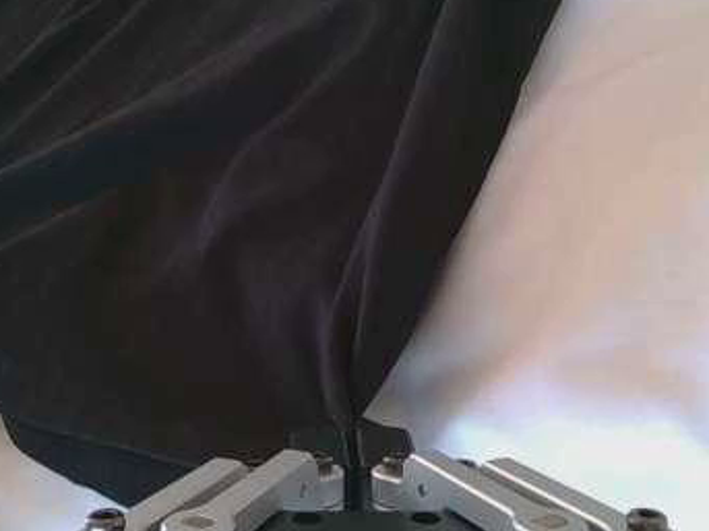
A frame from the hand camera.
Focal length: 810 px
- point (222, 203) depth: 0.317 m
- real distance point (131, 424) to point (395, 9): 0.216 m
- point (96, 358) z-depth: 0.284 m
- Euclidean distance point (484, 87) to point (222, 203): 0.110 m
